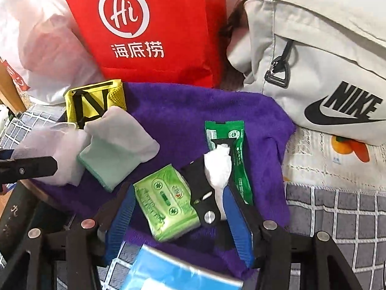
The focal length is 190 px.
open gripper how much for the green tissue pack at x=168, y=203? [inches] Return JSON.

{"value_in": 2.1}

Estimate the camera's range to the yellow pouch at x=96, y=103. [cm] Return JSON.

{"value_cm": 28.5}

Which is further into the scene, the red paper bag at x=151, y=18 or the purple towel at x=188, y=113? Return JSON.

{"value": "purple towel"}

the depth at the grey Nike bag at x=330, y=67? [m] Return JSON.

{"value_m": 0.159}

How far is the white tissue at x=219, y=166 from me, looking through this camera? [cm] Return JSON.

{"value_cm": 19.4}

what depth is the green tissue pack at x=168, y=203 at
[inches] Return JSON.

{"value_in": 7.4}

